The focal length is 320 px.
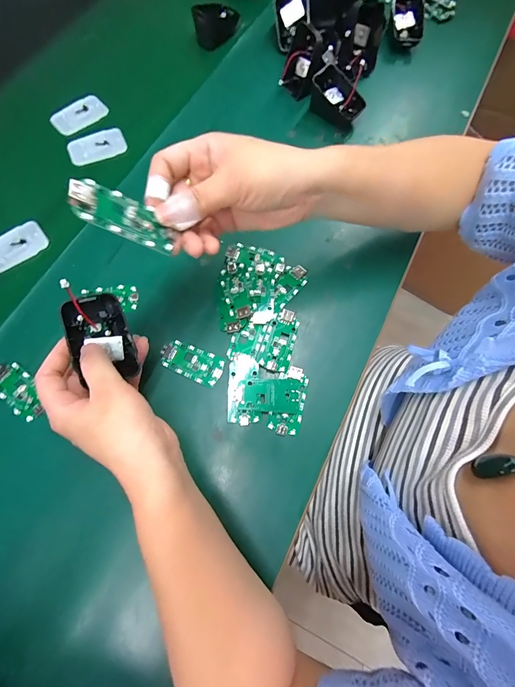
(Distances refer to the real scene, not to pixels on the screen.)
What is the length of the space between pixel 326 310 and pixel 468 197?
6.29 inches

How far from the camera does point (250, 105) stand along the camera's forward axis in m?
0.430

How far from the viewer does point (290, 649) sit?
0.216 meters

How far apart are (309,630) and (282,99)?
1.194 m

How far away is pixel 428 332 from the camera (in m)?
1.165

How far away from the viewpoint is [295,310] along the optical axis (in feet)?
1.117

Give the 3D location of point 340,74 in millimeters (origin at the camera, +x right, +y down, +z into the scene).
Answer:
(106, -343, 405)

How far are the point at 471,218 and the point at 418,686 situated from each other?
326 millimetres

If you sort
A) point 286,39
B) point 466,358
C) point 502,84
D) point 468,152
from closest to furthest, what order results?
point 466,358, point 468,152, point 286,39, point 502,84

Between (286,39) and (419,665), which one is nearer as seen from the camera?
(419,665)

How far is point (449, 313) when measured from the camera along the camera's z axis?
116.2cm

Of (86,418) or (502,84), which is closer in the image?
(86,418)

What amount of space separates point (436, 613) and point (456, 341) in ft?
0.624

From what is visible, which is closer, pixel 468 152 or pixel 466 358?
pixel 466 358

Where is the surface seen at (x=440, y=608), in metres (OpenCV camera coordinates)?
(0.097, 0.141, 0.168)

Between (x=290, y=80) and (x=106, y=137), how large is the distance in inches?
10.16

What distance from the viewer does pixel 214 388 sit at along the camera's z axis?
1.022 feet

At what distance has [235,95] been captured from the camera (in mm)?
427

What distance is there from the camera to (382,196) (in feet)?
0.849

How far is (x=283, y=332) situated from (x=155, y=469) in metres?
0.180

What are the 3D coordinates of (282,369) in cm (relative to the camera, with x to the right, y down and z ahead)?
(2.5, 2.5, 31.4)

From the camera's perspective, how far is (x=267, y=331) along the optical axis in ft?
1.065

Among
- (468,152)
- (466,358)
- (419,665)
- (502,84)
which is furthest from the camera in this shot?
(502,84)
